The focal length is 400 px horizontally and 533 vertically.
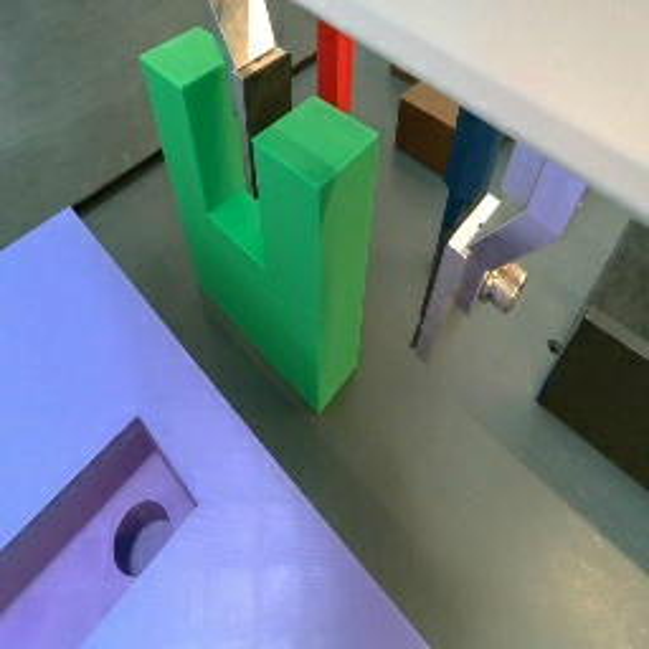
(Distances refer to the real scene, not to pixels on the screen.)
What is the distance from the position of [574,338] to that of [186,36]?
191 millimetres

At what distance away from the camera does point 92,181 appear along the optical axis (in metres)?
0.267

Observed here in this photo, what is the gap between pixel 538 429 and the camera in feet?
0.619

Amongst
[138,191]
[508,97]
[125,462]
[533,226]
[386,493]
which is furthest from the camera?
[138,191]

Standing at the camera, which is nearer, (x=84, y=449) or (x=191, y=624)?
(x=191, y=624)

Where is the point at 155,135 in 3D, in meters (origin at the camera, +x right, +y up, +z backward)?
(-0.118, 0.106, -0.290)

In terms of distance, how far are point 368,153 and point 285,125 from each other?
29 millimetres

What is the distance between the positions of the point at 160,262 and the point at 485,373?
0.637ft

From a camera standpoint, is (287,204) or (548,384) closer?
(287,204)

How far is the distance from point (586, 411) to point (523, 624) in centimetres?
7.7

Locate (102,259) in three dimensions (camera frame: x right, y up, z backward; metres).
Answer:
(-0.091, 0.022, -0.168)

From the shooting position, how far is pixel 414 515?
6.68 inches

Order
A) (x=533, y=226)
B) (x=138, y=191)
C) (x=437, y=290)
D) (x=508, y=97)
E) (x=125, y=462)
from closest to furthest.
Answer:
(x=508, y=97), (x=533, y=226), (x=437, y=290), (x=125, y=462), (x=138, y=191)

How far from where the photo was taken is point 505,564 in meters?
0.160

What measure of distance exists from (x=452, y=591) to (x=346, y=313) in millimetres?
93

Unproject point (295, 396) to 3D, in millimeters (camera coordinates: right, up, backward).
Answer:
(-11, -26, -199)

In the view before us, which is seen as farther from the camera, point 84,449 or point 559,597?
point 559,597

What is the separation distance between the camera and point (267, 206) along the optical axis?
0.141 m

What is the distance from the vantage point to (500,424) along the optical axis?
190 millimetres

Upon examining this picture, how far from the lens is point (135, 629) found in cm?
10.3

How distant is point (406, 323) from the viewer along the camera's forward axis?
22.1 centimetres

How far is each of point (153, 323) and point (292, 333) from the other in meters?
0.056

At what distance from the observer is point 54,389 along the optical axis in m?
0.138
